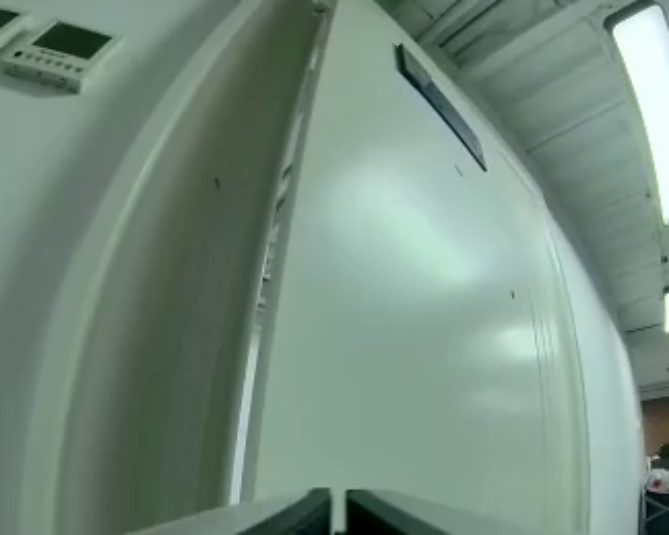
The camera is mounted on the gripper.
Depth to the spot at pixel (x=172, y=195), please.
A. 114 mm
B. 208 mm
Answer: B. 208 mm
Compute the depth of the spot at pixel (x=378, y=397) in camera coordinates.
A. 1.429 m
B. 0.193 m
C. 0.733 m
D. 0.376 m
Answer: B. 0.193 m
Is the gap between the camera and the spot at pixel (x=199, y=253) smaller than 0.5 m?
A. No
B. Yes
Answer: B. Yes
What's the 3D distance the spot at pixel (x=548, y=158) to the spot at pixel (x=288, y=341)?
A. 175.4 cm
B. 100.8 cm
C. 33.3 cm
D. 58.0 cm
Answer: A. 175.4 cm
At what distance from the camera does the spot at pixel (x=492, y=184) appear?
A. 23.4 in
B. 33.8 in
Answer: A. 23.4 in
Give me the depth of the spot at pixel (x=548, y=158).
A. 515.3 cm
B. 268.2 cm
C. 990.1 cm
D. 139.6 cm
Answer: D. 139.6 cm
